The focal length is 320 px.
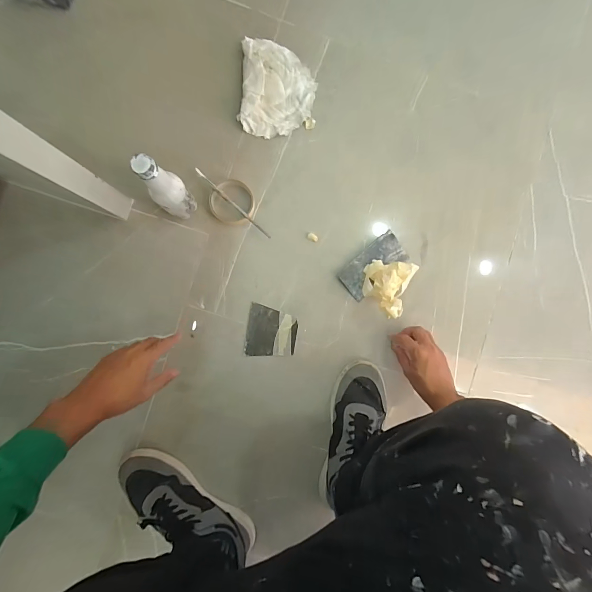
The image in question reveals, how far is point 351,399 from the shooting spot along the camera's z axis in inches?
23.61

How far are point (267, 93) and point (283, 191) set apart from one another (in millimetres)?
191

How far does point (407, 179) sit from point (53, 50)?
75.8 centimetres

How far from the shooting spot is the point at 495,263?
2.136ft

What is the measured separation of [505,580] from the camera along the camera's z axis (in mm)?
192

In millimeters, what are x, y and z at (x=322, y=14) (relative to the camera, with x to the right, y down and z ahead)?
(55, -575, 650)

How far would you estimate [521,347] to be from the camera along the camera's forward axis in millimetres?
660

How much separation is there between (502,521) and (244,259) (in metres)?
0.536

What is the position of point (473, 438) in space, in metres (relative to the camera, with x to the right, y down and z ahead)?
(0.130, 0.104, 0.232)

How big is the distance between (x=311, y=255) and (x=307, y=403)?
29.6 cm

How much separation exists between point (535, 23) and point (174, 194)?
0.822m

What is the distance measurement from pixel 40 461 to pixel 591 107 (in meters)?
1.086

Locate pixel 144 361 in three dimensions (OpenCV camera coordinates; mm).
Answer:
(-222, 96, 464)

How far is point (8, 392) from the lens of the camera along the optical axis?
24.52 inches

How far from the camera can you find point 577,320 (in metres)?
0.661

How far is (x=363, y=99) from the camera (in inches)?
25.11

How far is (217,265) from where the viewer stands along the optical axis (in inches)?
24.66

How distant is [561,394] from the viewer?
64.8cm
